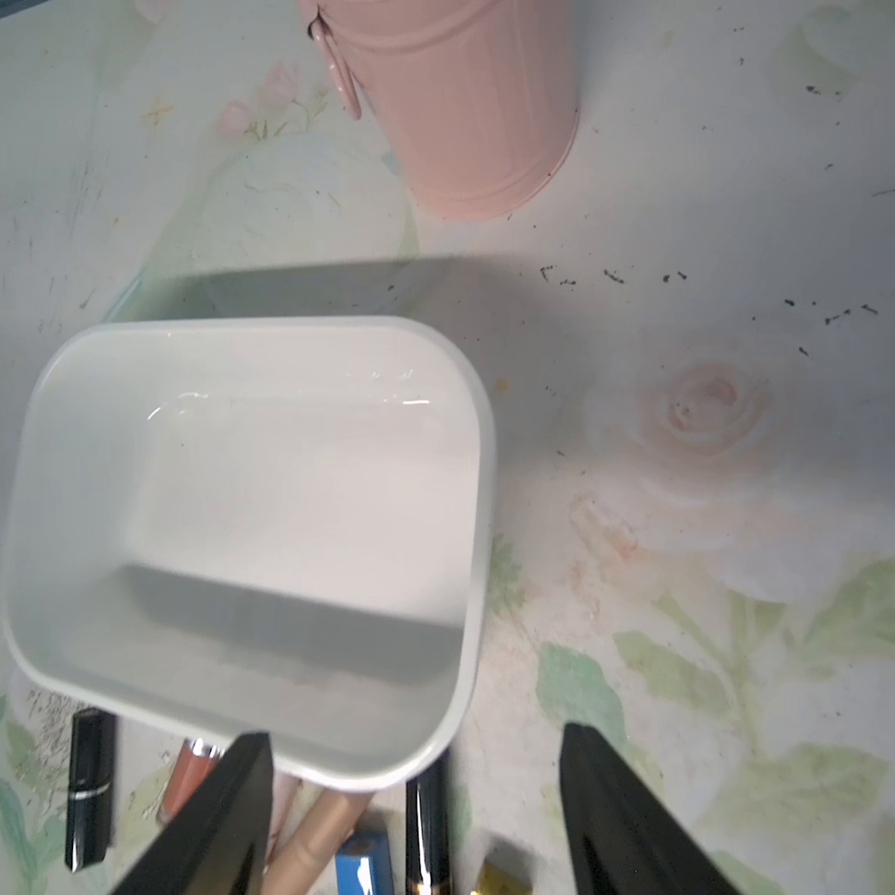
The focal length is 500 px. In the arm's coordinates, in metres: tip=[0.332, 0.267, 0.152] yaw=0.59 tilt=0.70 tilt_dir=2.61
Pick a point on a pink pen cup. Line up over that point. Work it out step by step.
Pink pen cup: pixel (464, 69)
Spot straight below the gripper: (517, 633)
Gap right in the picture: about 0.000 m
Gap up in the picture: about 0.192 m
Picture right, in the arm's axes = (cos(yaw), sin(yaw)) = (cos(0.59), sin(0.59)) = (0.831, 0.556)
Picture up, in the arm's axes = (-sin(yaw), cos(yaw)) = (-0.556, 0.831)
Move = gap right * picture right + gap up * picture up = 0.000 * (0.831, 0.556) + 0.192 * (-0.556, 0.831) = (-0.107, 0.160) m
New position = tip + move = (0.332, 0.267) + (-0.107, 0.160) = (0.225, 0.427) m
Length of the move = sqrt((-0.107)^2 + 0.160^2) = 0.192 m
Lined up to begin with (within 0.02 m)? 0.192 >= 0.02, so no
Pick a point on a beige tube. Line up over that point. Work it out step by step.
Beige tube: pixel (330, 822)
Spot straight below the gripper: (517, 633)
Gap right in the picture: about -0.086 m
Gap up in the picture: about -0.082 m
Picture right, in the arm's axes = (cos(yaw), sin(yaw)) = (cos(0.59), sin(0.59)) = (0.831, 0.556)
Picture up, in the arm's axes = (-sin(yaw), cos(yaw)) = (-0.556, 0.831)
Move = gap right * picture right + gap up * picture up = -0.086 * (0.831, 0.556) + (-0.082) * (-0.556, 0.831) = (-0.026, -0.116) m
New position = tip + move = (0.332, 0.267) + (-0.026, -0.116) = (0.306, 0.151) m
Length of the move = sqrt((-0.026)^2 + (-0.116)^2) = 0.119 m
Lined up to begin with (within 0.02 m)? 0.119 >= 0.02, so no
